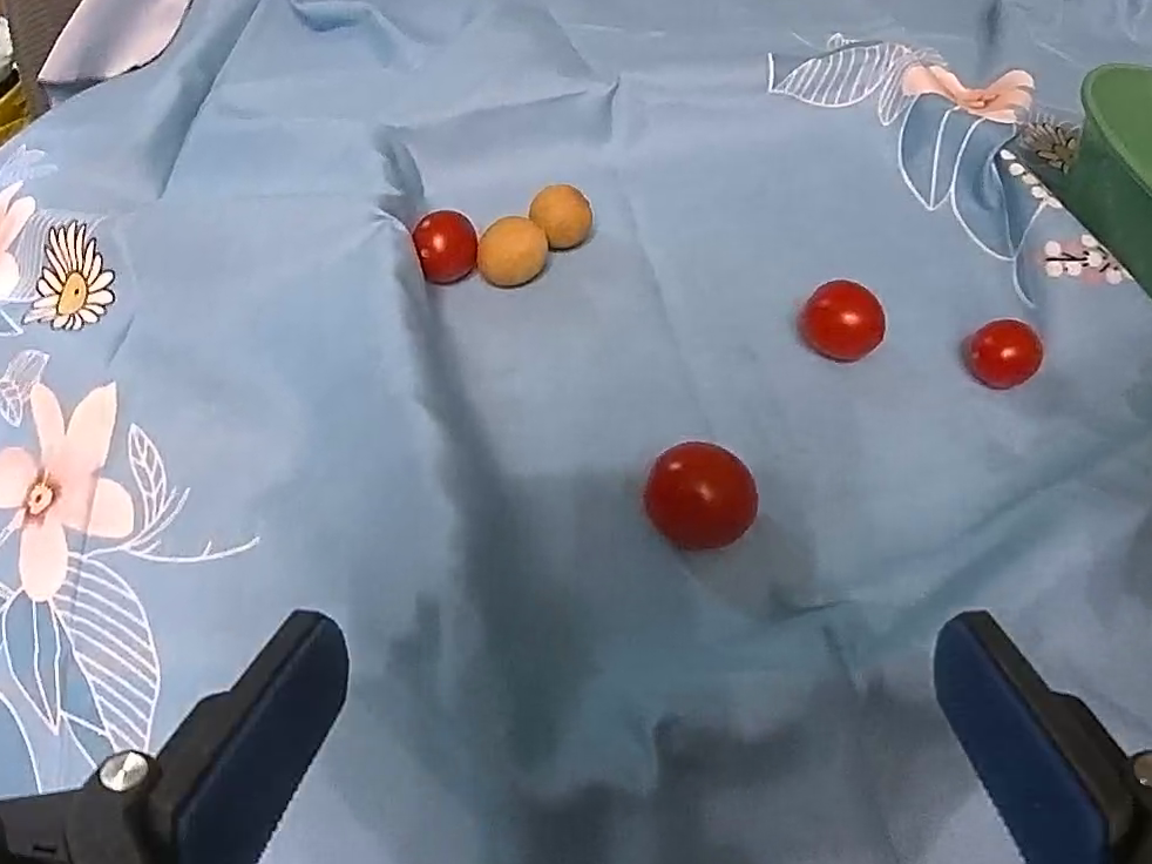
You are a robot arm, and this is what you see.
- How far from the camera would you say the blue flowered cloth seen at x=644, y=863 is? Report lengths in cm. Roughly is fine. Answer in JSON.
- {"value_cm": 13}
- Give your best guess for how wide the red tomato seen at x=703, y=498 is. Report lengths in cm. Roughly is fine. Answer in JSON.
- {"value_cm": 3}
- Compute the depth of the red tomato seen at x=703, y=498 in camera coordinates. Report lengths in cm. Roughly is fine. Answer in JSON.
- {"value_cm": 19}
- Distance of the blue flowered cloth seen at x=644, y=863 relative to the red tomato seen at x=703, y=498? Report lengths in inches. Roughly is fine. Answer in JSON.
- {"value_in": 4}
